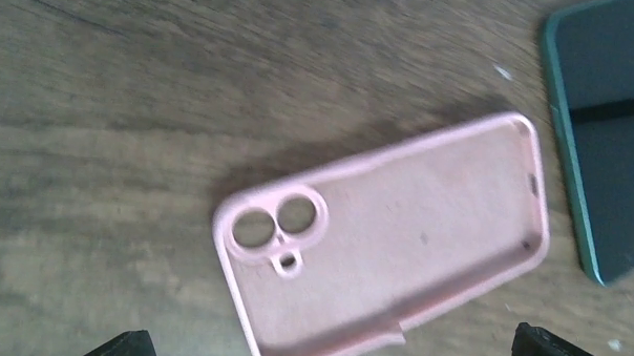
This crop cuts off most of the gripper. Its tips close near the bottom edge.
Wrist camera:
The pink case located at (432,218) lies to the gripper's right.
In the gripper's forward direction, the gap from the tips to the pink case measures 9 cm.
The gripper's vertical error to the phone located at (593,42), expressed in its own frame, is 6 cm up.
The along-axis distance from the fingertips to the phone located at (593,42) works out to 15 cm.
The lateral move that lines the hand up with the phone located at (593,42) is 13 cm to the right.
